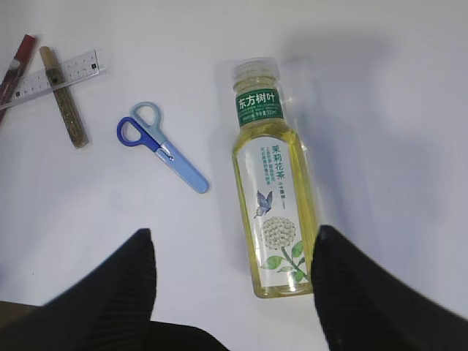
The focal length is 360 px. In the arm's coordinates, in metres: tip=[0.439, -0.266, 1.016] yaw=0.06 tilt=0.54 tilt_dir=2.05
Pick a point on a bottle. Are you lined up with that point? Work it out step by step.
Bottle: pixel (270, 166)
Spot straight below the gripper: (278, 206)
Error right in the image ≈ -0.005 m
Error up in the image ≈ 0.031 m
Image right, in the arm's axes = (cos(yaw), sin(yaw)) = (cos(0.06), sin(0.06)) = (0.998, 0.060)
Image up, in the arm's axes = (-sin(yaw), cos(yaw)) = (-0.060, 0.998)
Move = error right · image right + error up · image up = -0.005 · (0.998, 0.060) + 0.031 · (-0.060, 0.998) = (-0.007, 0.031) m
New position = tip + move = (0.439, -0.266) + (-0.007, 0.031) = (0.432, -0.235) m
Distance to move = √((-0.007)² + 0.031²) = 0.032 m
Lined up (within 0.02 m)? 0.032 ≥ 0.02, so no
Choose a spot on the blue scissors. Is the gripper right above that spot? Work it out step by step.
Blue scissors: pixel (153, 138)
Spot straight below the gripper: (278, 206)
Error right in the image ≈ -0.135 m
Error up in the image ≈ 0.066 m
Image right, in the arm's axes = (cos(yaw), sin(yaw)) = (cos(0.06), sin(0.06)) = (0.998, 0.060)
Image up, in the arm's axes = (-sin(yaw), cos(yaw)) = (-0.060, 0.998)
Move = error right · image right + error up · image up = -0.135 · (0.998, 0.060) + 0.066 · (-0.060, 0.998) = (-0.139, 0.058) m
New position = tip + move = (0.439, -0.266) + (-0.139, 0.058) = (0.300, -0.208) m
Distance to move = √((-0.139)² + 0.058²) = 0.151 m
Lined up (within 0.02 m)? 0.151 ≥ 0.02, so no
